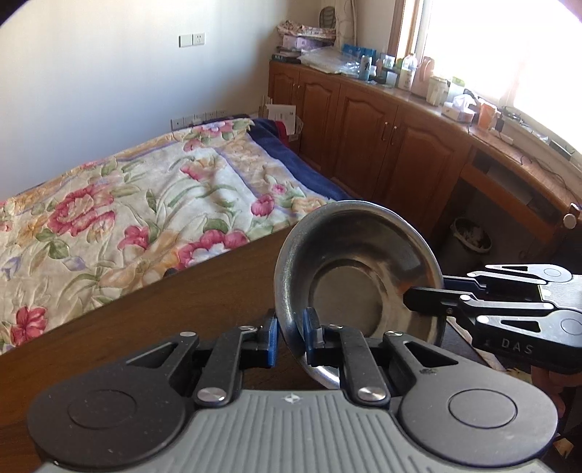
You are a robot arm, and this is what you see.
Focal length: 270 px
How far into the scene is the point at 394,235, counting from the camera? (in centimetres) About 20.0 cm
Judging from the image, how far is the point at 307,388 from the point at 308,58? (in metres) About 1.764 m
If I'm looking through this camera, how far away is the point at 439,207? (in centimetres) About 107.7 cm
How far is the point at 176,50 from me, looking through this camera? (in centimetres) About 125.3 cm
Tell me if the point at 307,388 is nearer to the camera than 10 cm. No
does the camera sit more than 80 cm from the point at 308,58 Yes
